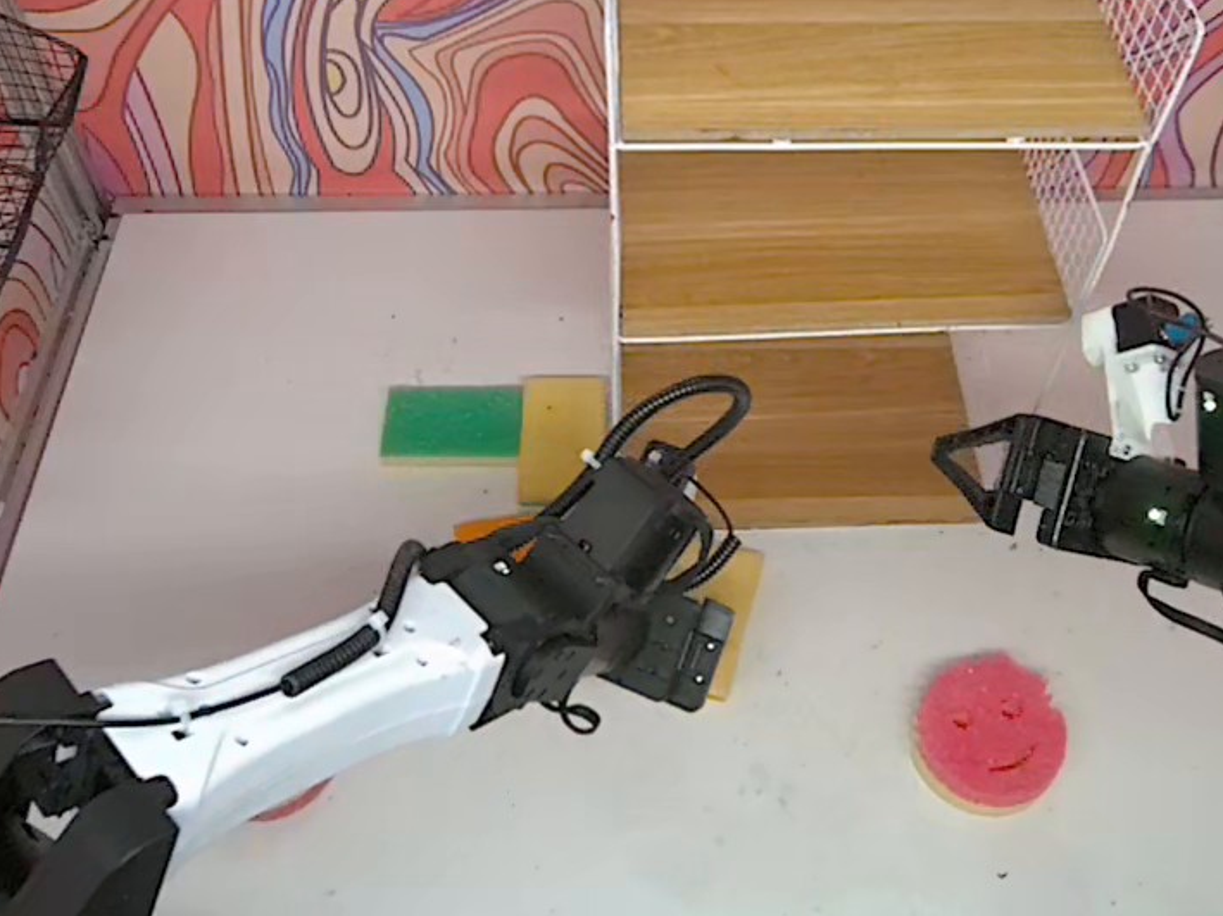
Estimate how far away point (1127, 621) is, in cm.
95.4
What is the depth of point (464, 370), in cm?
110.0
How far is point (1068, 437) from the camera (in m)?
0.680
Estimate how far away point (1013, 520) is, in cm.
69.8
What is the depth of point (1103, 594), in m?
0.981
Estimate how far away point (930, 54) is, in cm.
73.8
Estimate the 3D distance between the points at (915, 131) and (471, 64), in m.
0.577
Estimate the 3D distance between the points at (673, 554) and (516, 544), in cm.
8.6
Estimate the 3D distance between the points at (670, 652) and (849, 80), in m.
0.356
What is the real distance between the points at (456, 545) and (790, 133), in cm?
28.5
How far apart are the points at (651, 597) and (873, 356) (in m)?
0.467
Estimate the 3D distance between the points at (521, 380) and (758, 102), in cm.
44.9
